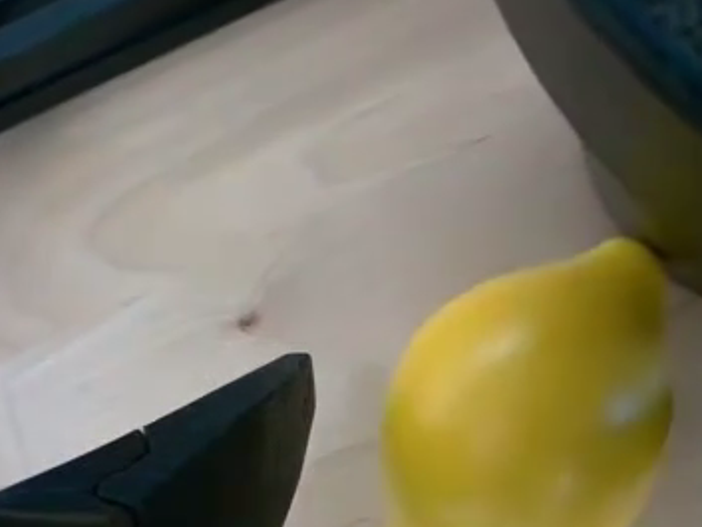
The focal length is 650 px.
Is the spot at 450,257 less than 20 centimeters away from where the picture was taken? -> yes
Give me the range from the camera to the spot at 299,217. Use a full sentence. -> The distance between the lens and the spot at 299,217 is 15.2 centimeters.
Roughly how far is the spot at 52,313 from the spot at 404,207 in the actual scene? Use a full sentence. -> The Euclidean distance from the spot at 52,313 to the spot at 404,207 measures 8.8 centimeters.
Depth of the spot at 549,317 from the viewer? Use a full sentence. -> The distance between the camera and the spot at 549,317 comes out to 10.3 centimeters.
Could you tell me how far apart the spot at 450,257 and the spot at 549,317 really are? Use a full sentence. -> The spot at 549,317 lies at a distance from the spot at 450,257 of about 3.9 centimeters.
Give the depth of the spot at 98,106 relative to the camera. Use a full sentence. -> Relative to the camera, the spot at 98,106 sits at a depth of 17.4 centimeters.
